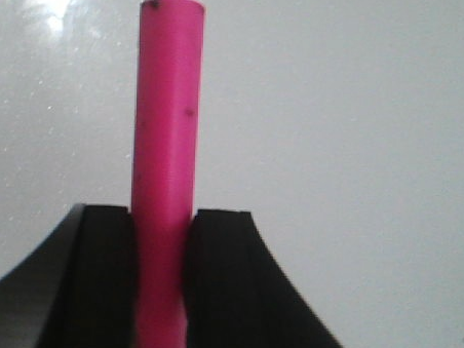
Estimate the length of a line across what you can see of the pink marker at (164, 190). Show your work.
Real size ≈ 1.4 cm
Opposite edges: (131, 189), (193, 192)
Size in the image = √((193 − 131)² + (192 − 189)²) = 62 px
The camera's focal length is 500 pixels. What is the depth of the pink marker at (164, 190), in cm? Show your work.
Depth = focal length × real size ÷ size in the image = 500 × 1.4 ÷ 62 = 11.3 cm
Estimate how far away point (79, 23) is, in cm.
22.1
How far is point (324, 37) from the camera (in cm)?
23.3
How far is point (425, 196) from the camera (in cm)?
22.5
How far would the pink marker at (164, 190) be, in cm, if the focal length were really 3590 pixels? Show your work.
Depth = focal length × real size ÷ size in the image = 3590 × 1.4 ÷ 62 = 81.1 cm
